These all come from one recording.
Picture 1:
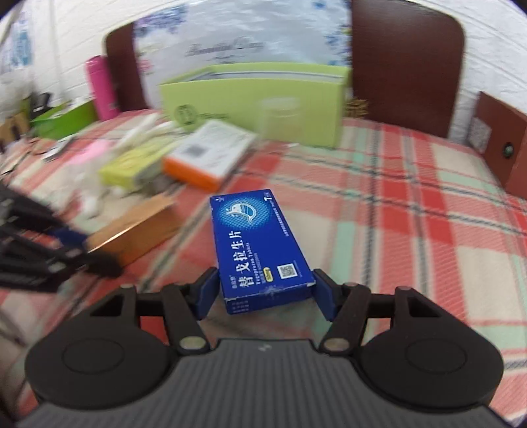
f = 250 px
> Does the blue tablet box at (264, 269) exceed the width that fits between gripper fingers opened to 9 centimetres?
nope
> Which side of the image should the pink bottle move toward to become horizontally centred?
right
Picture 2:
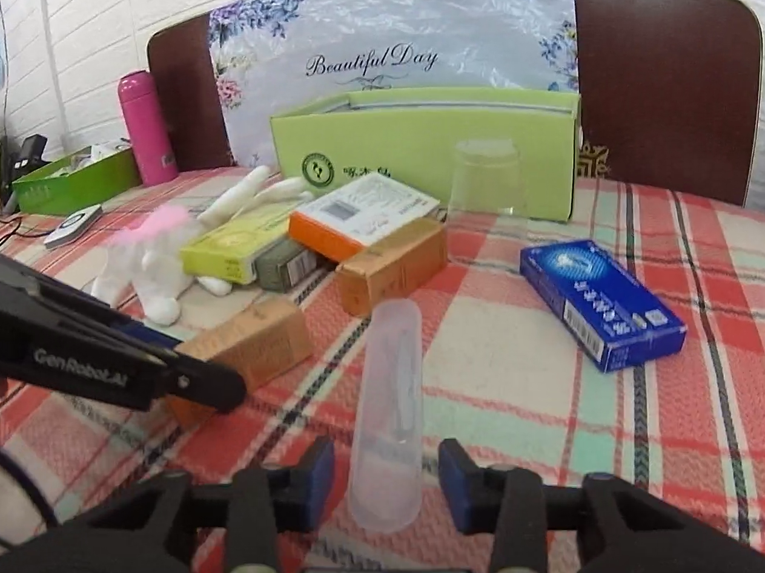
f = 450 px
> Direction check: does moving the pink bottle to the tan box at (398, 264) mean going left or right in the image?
right
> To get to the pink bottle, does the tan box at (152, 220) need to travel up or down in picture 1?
up
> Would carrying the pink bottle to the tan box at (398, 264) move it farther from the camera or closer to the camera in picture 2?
closer
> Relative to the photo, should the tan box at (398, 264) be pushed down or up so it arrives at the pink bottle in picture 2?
up
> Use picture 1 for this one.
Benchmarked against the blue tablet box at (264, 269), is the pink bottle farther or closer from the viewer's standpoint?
farther
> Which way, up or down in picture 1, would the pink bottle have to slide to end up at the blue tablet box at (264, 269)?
down
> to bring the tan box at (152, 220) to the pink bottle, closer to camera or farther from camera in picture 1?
farther
